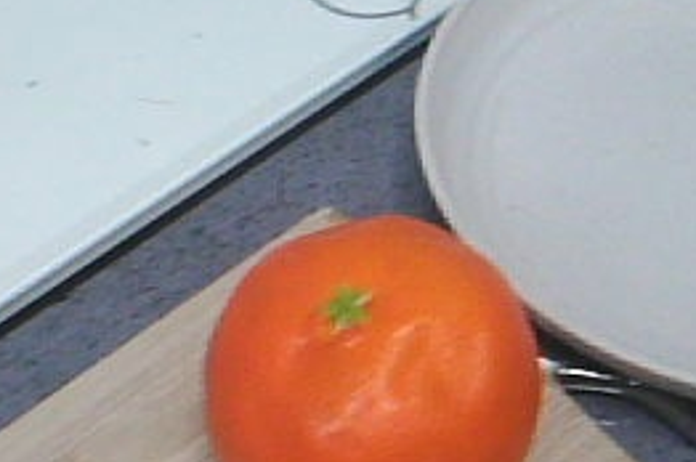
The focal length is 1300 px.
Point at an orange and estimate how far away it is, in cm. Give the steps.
Position in the image: (373, 378)
Endpoints: (209, 413), (537, 363)
Span in the image = √((537 - 209)² + (413 - 363)²) = 332 px
Actual span ≈ 6.7 cm
Depth = focal length × actual span / span in the image = 1300 × 6.7 / 332 = 26.2 cm
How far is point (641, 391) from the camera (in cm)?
31.8
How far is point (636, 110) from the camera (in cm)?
38.3
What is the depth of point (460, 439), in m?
0.249
